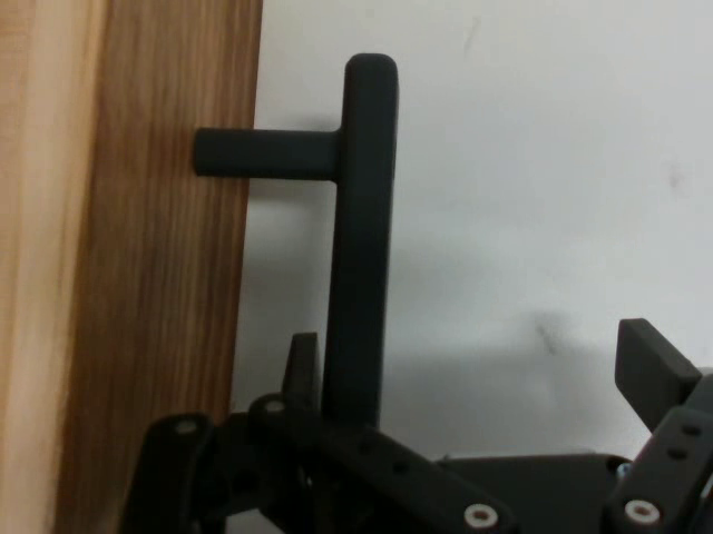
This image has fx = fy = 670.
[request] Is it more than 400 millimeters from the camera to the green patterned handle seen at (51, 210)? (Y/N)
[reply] green patterned handle not found
[request] Find a black bar handle and give the pixel.
[reply] (361, 244)
[request] i need the depth for the spot at pixel (466, 312)
[reply] around 233 millimeters
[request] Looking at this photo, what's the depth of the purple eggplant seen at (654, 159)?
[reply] not in the image
[request] For this image, determine the depth of the spot at pixel (210, 471).
[reply] around 125 millimeters
